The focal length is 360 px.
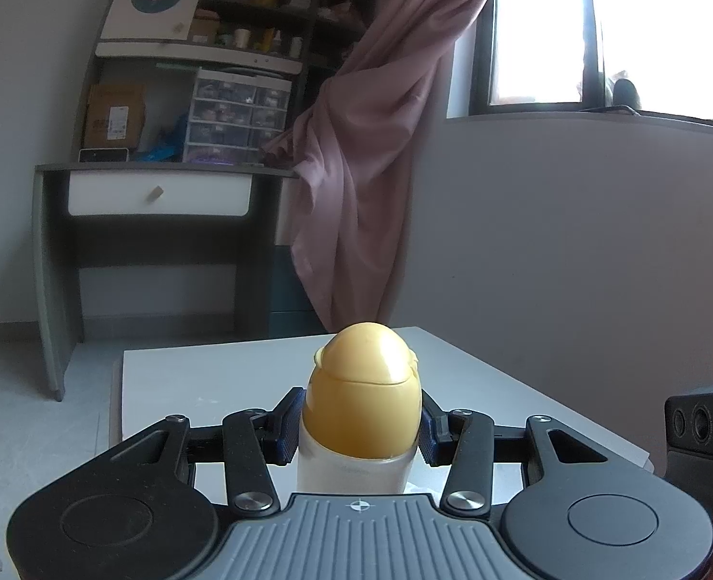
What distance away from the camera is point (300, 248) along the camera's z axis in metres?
1.140

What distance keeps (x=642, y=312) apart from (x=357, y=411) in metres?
0.756

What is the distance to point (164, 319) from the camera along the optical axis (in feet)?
4.825

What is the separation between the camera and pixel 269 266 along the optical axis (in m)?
1.168

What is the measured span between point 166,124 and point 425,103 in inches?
39.73

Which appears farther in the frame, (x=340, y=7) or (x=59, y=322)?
(x=340, y=7)

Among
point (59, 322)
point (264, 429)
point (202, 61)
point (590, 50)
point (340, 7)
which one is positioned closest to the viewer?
point (264, 429)

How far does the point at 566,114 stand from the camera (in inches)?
27.99

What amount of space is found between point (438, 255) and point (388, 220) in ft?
0.709

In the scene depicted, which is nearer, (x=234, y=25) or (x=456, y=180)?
(x=456, y=180)

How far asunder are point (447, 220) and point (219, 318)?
109.8cm

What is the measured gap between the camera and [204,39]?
3.578 ft

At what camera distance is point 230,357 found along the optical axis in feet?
1.180

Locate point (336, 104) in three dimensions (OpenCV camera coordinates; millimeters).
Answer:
(-73, -661, 1182)

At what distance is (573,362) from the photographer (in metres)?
0.718

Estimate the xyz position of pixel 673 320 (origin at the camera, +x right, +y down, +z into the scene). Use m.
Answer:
(0.626, 0.048, 0.514)

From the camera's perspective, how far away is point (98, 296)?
1292mm

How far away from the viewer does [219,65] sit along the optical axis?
1173mm

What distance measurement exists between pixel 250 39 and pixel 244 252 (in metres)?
0.926

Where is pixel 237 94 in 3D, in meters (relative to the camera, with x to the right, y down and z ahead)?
(-0.451, -0.744, 1.187)

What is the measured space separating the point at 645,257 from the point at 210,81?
144.5 centimetres

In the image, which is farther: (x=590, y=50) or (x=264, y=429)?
(x=590, y=50)

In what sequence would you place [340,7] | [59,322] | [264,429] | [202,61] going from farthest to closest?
[340,7] → [202,61] → [59,322] → [264,429]
